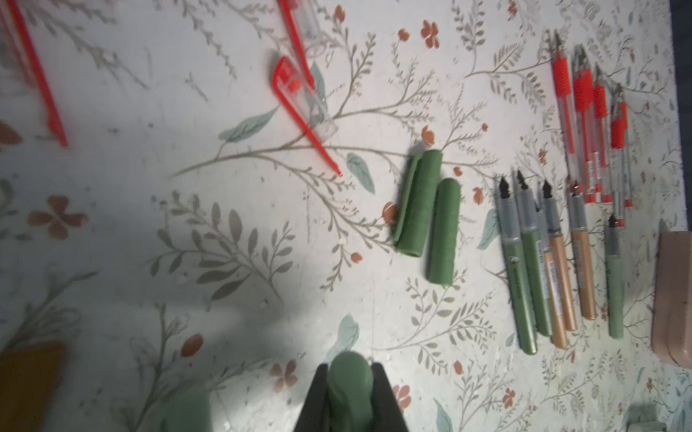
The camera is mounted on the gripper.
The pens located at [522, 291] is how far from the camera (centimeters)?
19.1 cm or so.
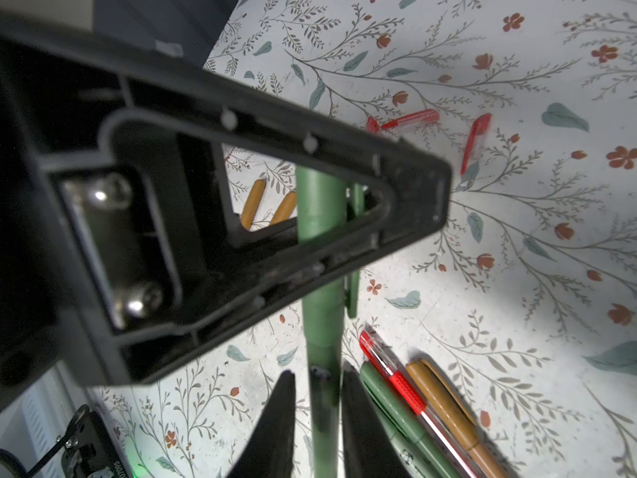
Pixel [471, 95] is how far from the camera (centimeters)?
23.5 cm or so.
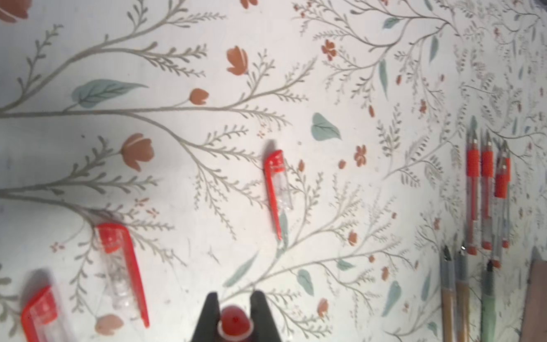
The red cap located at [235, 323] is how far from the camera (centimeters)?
8.0 cm or so.
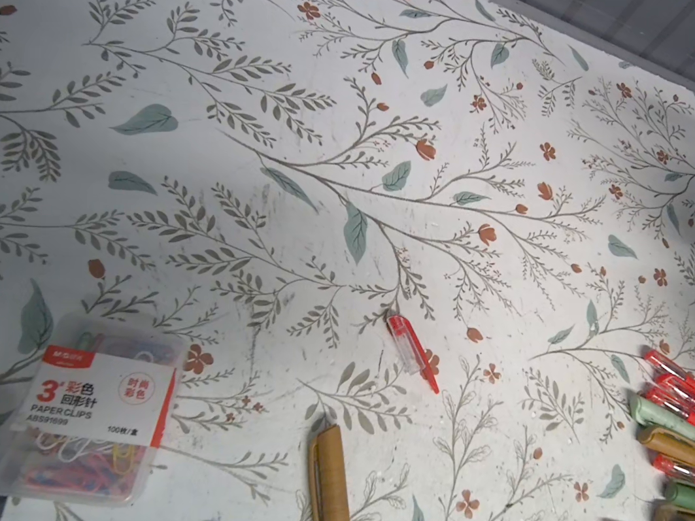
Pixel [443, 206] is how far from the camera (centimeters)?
31.1 cm or so.
